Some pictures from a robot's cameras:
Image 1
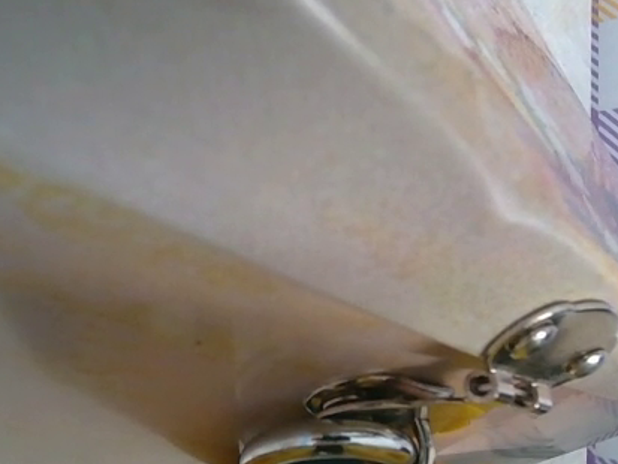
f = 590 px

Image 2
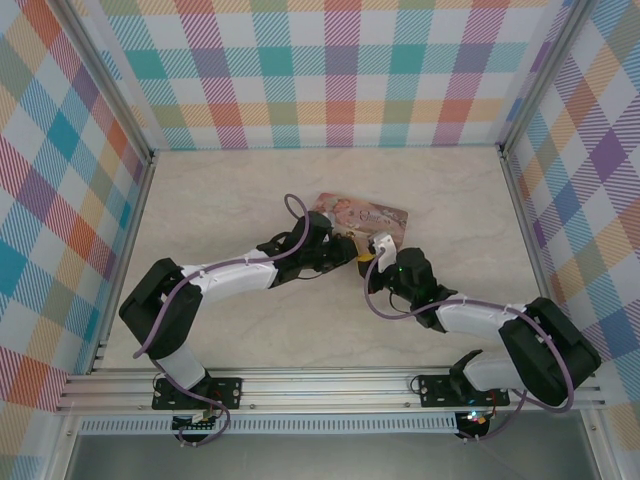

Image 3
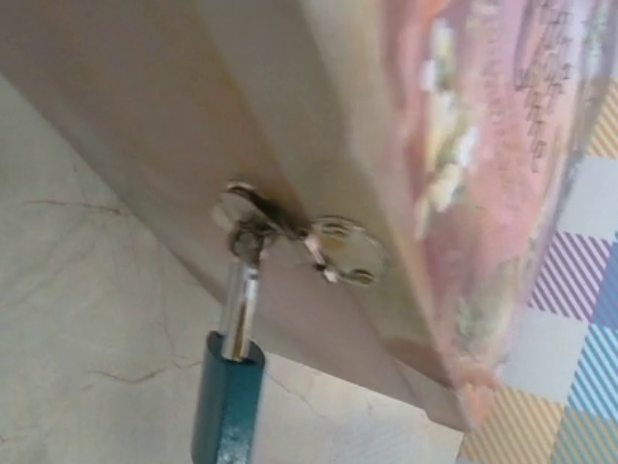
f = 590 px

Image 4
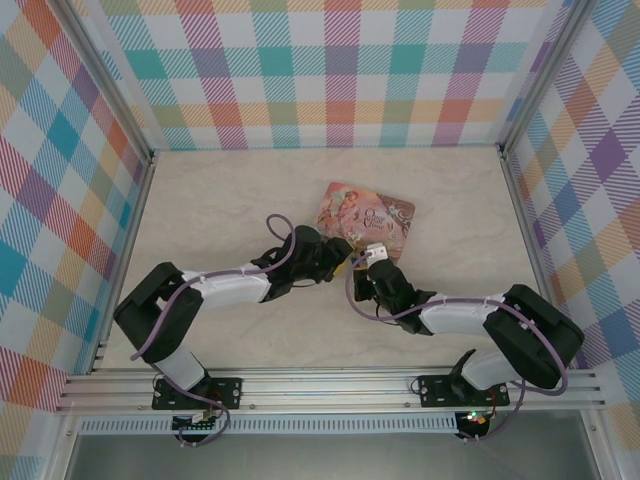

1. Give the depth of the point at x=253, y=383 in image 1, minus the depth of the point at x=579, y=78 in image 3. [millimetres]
-125mm
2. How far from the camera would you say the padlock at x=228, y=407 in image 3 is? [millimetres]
about 106mm
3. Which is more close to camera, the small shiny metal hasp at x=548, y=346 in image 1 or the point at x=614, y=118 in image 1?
the small shiny metal hasp at x=548, y=346 in image 1
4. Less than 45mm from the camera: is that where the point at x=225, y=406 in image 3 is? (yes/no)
no
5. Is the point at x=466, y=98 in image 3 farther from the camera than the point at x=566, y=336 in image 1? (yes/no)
yes
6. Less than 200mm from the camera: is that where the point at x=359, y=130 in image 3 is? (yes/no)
yes
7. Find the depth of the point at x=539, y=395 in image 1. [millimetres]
about 68mm
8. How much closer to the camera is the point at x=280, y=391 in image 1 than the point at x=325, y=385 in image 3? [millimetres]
203mm
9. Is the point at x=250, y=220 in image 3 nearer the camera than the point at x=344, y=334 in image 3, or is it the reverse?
the point at x=250, y=220 in image 3
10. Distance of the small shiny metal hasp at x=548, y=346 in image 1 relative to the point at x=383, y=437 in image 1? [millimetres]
about 24mm
